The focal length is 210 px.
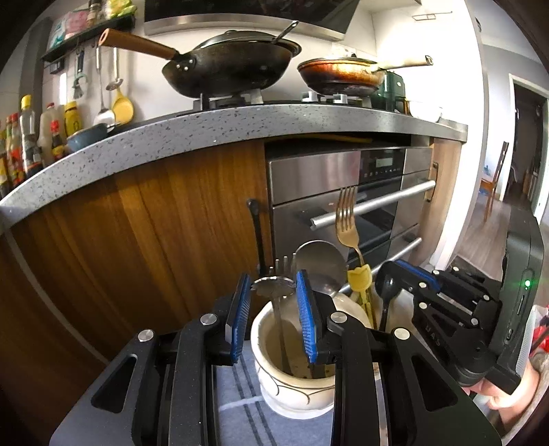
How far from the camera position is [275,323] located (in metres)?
0.151

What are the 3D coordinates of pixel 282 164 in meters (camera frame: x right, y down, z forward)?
(0.012, -0.098, 0.324)

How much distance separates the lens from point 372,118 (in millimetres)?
325

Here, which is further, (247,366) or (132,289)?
(132,289)

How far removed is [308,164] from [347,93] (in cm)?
45.1

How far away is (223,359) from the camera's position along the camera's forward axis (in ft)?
0.215

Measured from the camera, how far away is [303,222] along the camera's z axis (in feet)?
1.299

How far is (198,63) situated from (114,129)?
446 millimetres

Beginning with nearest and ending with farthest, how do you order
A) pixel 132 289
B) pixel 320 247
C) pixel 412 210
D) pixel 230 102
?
pixel 320 247, pixel 132 289, pixel 230 102, pixel 412 210

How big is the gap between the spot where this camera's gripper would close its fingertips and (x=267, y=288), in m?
0.014

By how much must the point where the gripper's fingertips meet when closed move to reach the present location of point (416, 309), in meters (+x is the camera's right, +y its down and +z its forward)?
(0.114, 0.032, 0.001)

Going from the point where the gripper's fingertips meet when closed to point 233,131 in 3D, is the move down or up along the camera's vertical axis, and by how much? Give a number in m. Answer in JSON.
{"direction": "up", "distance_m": 0.151}

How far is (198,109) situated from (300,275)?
0.600 metres

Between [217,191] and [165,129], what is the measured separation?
12.0 centimetres

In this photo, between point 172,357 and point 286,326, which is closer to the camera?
point 172,357

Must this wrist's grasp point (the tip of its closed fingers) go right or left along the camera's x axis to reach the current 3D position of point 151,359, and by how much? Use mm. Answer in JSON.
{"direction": "left", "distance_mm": 43}

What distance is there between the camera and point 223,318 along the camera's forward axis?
0.269 ft

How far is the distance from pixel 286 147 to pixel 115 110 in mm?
666

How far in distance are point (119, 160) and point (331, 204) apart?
0.370m

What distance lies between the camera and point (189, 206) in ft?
0.929

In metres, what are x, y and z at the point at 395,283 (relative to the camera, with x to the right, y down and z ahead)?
(0.123, 0.058, 0.186)

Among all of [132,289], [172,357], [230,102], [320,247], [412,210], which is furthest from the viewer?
[412,210]

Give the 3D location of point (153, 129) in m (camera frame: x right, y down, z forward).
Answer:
(-0.137, -0.110, 0.193)

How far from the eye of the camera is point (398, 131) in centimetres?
37.4

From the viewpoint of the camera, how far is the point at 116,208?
9.06 inches

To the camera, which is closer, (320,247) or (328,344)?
(328,344)

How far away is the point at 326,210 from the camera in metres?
0.410
